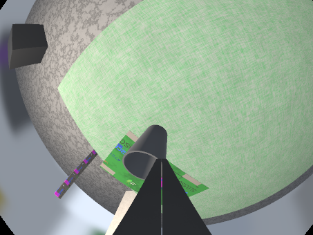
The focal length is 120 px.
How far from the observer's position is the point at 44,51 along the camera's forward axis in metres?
1.24

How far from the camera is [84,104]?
308 mm

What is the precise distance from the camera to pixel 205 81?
0.22 metres

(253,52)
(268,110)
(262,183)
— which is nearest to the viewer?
(253,52)

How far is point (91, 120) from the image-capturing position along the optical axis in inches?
12.86

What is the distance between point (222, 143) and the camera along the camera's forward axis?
0.26 metres

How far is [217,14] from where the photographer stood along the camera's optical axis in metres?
0.15

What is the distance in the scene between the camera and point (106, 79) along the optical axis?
10.23 inches

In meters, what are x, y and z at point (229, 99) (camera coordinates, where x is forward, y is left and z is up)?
(0.217, -0.157, 0.038)

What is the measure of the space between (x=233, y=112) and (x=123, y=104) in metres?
0.26

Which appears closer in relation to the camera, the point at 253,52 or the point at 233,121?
the point at 253,52

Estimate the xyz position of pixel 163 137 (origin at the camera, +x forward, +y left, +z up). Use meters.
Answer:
(0.244, -0.014, -0.041)

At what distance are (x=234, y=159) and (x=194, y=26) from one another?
14.03 inches

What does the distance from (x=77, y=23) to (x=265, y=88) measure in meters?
2.02

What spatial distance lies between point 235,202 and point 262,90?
53.4 centimetres

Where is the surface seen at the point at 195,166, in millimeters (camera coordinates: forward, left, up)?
(312, -112, -146)

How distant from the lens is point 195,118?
0.25 metres

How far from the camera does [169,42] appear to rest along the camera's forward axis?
199mm

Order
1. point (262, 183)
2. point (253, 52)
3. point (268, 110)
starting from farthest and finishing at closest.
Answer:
point (262, 183), point (268, 110), point (253, 52)

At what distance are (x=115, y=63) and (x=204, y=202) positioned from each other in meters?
0.61

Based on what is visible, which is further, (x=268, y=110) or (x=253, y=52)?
(x=268, y=110)

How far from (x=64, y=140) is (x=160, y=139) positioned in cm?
283.8
